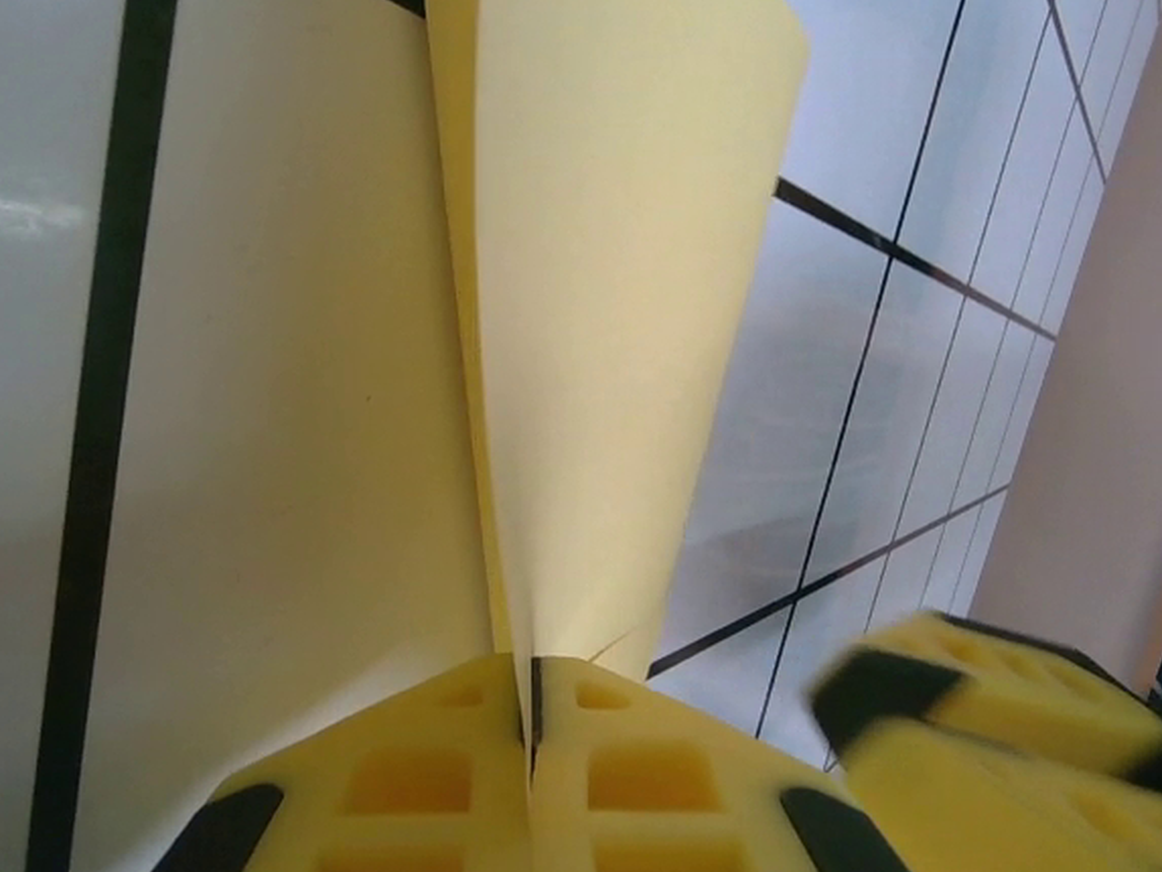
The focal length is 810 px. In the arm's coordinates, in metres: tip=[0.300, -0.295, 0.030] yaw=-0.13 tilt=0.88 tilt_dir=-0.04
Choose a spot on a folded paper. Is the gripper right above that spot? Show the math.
Folded paper: at (605, 278)
Spot straight below the gripper: (414, 627)
Gap right in the picture ≈ 0.040 m
Gap up in the picture ≈ 0.039 m
Picture right, in the arm's axes = (cos(yaw), sin(yaw)) = (cos(-0.13), sin(-0.13)) = (0.992, -0.130)
Picture up, in the arm's axes = (-sin(yaw), cos(yaw)) = (0.130, 0.992)
Move = gap right × picture right + gap up × picture up = 0.040 × (0.992, -0.130) + 0.039 × (0.130, 0.992) = (0.045, 0.033) m
Goal = tip + move = (0.300, -0.295) + (0.045, 0.033) = (0.345, -0.262) m
Distance to move = √(0.045² + 0.033²) = 0.056 m
Lined up (within 0.02 m)? 0.056 ≥ 0.02, so no
